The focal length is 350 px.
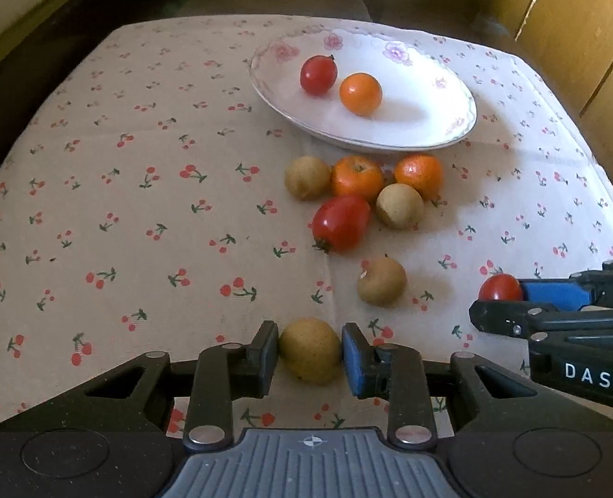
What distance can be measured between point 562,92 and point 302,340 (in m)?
1.020

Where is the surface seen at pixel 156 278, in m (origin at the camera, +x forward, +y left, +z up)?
(0.180, 0.082, -0.016)

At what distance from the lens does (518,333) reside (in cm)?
14.6

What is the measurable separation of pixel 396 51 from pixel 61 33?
374 millimetres

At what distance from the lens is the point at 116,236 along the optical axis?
7.45 inches

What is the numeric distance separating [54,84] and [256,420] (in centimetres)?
38.3

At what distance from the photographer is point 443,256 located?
0.688ft

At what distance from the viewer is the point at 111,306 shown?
167mm

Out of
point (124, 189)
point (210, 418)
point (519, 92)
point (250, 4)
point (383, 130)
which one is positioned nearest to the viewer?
point (210, 418)

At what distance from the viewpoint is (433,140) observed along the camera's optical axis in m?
0.243

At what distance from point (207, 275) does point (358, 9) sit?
0.471 m

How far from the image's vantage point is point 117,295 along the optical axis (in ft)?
0.561

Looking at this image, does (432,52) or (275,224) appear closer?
(275,224)

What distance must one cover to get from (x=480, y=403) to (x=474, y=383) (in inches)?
0.39

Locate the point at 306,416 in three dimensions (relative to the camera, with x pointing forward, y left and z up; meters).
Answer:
(0.153, 0.000, -0.079)

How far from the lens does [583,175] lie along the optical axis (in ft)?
0.896

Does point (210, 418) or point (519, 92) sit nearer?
point (210, 418)

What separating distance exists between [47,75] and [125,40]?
0.104 meters

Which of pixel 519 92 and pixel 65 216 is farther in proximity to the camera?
pixel 519 92

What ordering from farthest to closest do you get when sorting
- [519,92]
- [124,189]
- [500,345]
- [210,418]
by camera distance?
[519,92] > [124,189] > [500,345] > [210,418]

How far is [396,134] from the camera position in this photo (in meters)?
0.254

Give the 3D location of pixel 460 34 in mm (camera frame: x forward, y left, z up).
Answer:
(1049, -576, 810)

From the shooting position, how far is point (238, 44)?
1.066ft
